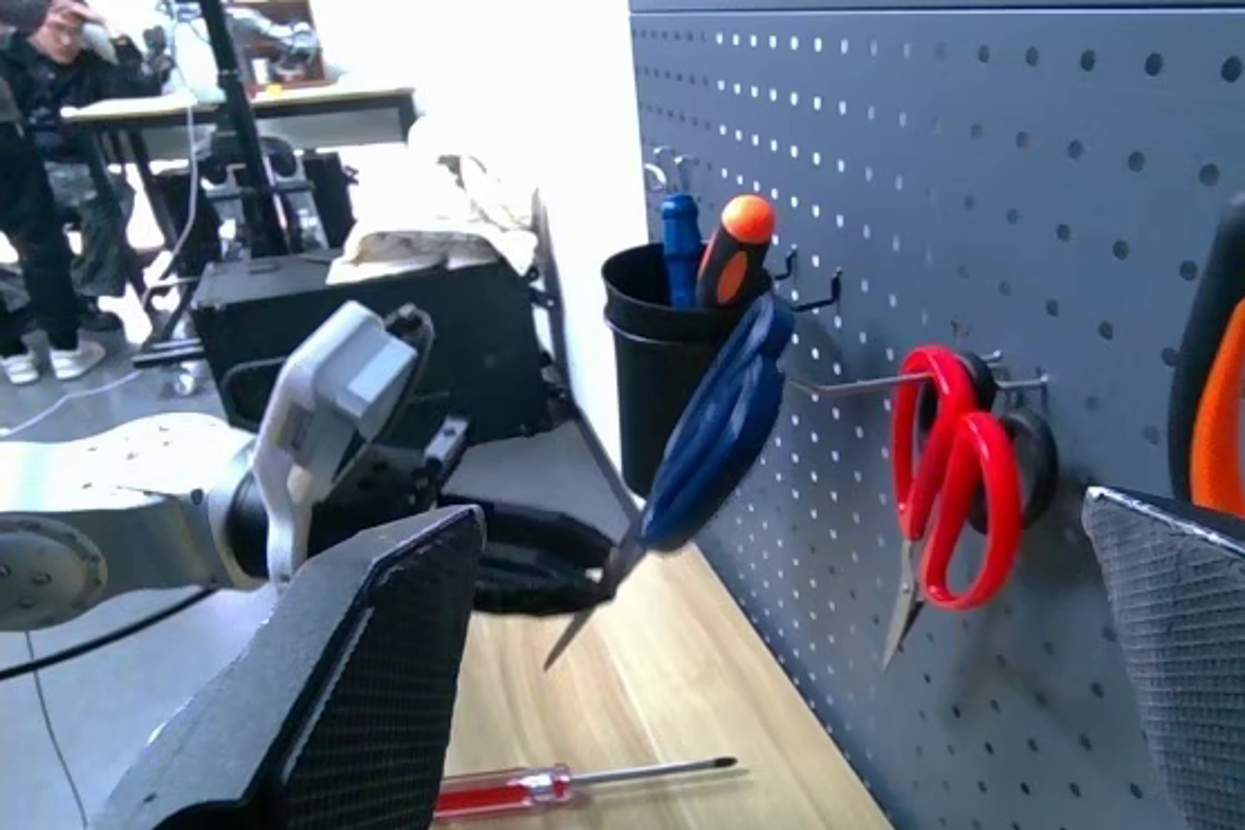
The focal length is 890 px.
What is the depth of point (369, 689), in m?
0.07
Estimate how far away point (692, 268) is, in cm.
42.6
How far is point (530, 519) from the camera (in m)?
0.34
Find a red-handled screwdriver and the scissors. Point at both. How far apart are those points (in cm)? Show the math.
Red-handled screwdriver: at (521, 788), depth ≈ 48.8 cm
Scissors: at (721, 436), depth ≈ 24.6 cm
Difference in the image plane ≈ 21.4 cm
Depth difference = 48.8 - 24.6 = 24.2 cm
Distance = sqrt(difference in the image plane^2 + depth difference^2) = sqrt(21.4^2 + 24.2^2) = 32.3 cm
